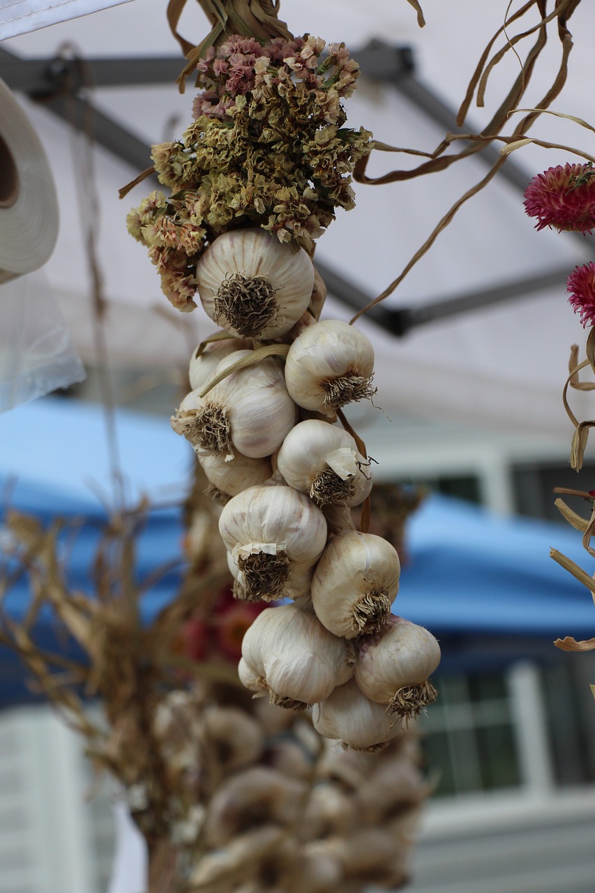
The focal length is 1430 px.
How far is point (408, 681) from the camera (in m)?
0.63
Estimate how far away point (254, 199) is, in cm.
63.6
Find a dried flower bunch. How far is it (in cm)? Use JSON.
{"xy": [254, 157], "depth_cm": 64.1}
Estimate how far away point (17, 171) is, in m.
0.83
